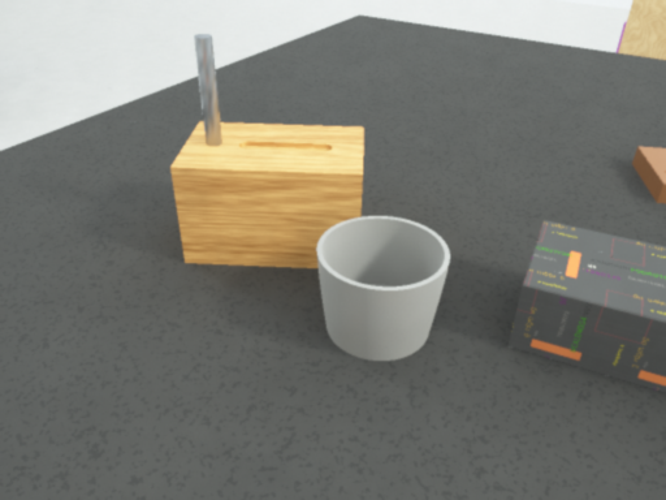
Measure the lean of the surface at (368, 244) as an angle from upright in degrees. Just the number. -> 6
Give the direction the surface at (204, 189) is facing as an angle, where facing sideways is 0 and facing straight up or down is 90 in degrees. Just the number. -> 0
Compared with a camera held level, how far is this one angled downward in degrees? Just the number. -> 34
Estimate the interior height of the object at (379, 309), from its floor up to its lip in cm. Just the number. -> 5
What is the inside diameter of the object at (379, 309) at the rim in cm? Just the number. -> 7
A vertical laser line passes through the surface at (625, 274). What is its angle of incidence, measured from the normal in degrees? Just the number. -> 0
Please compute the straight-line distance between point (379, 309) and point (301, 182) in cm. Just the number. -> 11
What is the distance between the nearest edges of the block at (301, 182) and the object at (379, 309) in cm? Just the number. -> 2
